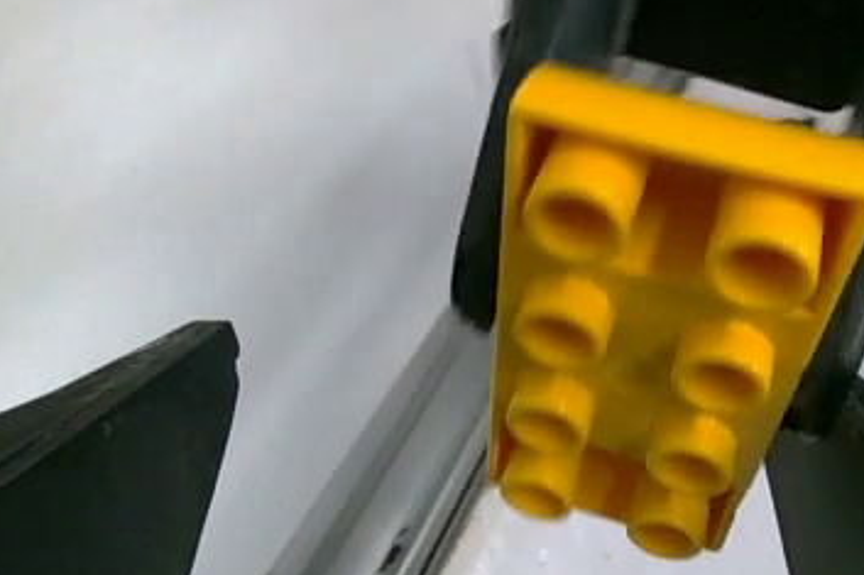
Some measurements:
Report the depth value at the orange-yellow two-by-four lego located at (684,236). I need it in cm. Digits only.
9.0
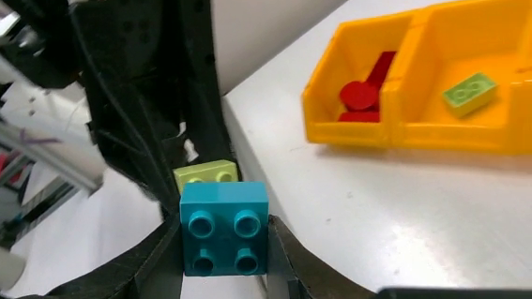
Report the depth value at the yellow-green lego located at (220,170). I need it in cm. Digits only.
20.3
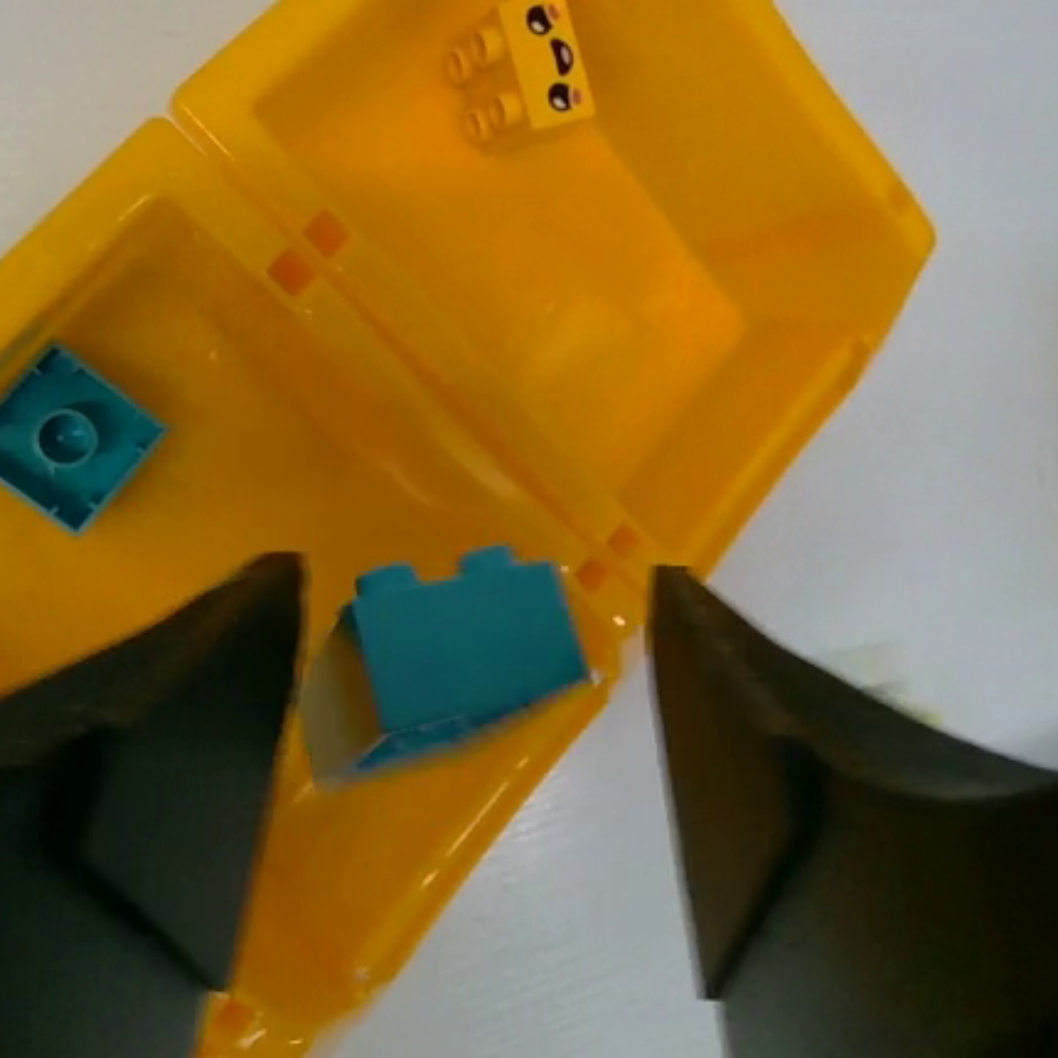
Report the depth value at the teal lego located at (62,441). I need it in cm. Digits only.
21.4
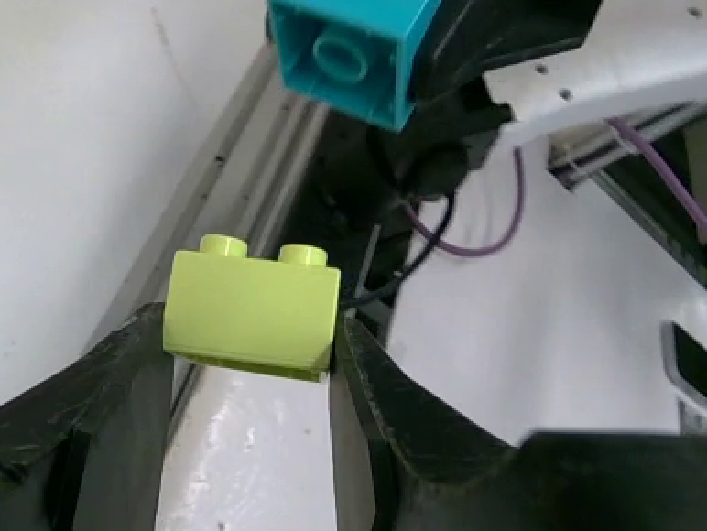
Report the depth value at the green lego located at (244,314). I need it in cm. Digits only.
13.4
